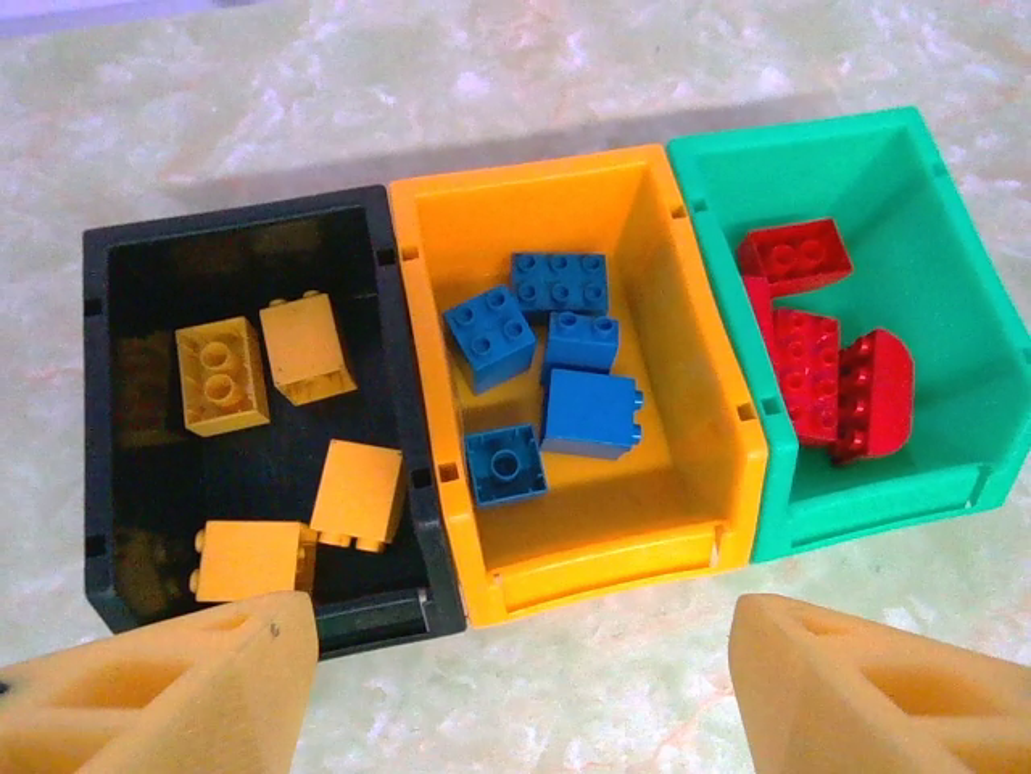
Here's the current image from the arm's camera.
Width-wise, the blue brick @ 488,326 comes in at 3.1 centimeters.
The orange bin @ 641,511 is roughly 11.9 centimeters across.
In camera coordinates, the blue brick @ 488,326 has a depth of 28.3 centimeters.
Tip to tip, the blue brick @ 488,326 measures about 4.3 centimeters.
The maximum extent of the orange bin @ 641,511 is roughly 18.0 centimeters.
